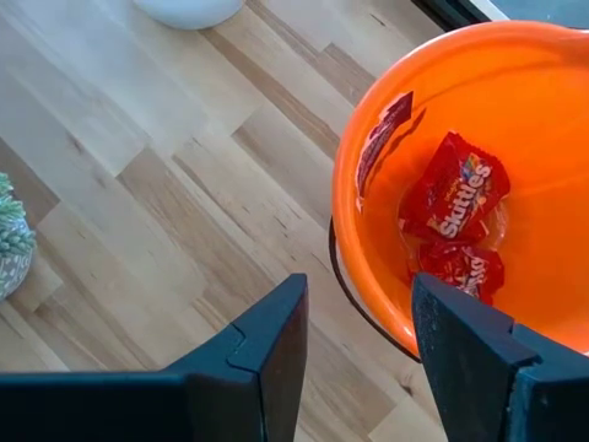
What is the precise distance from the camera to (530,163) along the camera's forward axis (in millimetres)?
256

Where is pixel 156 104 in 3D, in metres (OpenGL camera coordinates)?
(-0.113, 0.096, -0.338)

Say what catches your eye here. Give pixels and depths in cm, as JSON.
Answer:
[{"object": "orange bucket", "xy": [517, 184], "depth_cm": 27.7}]

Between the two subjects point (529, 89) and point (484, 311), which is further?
point (529, 89)

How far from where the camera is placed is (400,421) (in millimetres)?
298

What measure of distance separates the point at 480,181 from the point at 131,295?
0.929 feet

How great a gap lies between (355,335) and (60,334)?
0.236 meters

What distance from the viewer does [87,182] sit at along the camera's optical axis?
1.115 ft

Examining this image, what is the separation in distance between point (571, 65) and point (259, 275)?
0.244m

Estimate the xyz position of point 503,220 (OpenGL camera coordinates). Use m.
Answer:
(0.157, 0.000, -0.285)

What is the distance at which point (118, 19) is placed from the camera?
347 millimetres

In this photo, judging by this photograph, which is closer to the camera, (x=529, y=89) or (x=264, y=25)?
(x=529, y=89)

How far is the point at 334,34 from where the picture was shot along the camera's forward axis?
0.325 metres

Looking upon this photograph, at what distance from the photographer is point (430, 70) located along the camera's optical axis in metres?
0.188

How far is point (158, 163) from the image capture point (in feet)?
1.097

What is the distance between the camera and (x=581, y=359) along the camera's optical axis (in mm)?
59

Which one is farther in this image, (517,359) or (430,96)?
(430,96)

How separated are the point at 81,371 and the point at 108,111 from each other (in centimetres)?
21.2
